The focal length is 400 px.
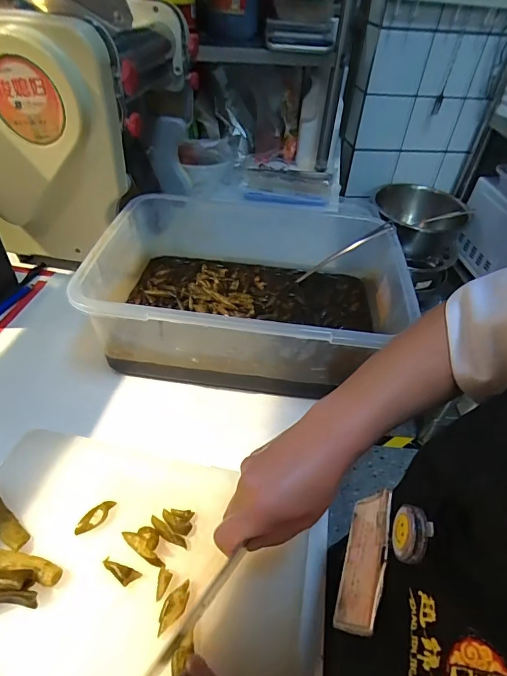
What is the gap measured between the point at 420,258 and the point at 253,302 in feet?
2.743

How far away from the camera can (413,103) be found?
46.54 inches

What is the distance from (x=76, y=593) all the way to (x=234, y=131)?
3.222 feet

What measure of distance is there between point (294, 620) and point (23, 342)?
19.08 inches

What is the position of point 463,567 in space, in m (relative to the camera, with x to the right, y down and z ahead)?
(0.109, 0.119, 0.208)

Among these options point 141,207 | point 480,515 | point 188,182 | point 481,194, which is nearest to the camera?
point 480,515

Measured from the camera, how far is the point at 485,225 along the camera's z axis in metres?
1.172

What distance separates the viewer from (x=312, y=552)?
37.6 centimetres

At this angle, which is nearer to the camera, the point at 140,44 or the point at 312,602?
the point at 312,602

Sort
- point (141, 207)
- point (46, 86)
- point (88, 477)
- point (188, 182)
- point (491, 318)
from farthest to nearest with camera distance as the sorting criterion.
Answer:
point (188, 182), point (141, 207), point (46, 86), point (88, 477), point (491, 318)

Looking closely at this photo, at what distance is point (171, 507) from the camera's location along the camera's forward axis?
40.4cm

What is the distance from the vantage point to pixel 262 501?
30.0 cm

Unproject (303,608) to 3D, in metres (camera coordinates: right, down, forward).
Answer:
(0.044, 0.236, 0.351)

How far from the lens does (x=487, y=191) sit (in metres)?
1.175

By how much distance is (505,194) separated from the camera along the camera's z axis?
3.718 feet

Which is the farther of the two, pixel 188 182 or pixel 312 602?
pixel 188 182

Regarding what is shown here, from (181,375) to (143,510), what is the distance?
0.180m

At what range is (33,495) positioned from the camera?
0.401 m

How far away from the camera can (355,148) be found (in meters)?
1.256

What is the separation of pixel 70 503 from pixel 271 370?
10.34 inches

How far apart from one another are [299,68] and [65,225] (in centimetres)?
67.3

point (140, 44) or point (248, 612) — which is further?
point (140, 44)

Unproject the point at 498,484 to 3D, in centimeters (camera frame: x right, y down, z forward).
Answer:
(12.9, 7.7, 21.2)
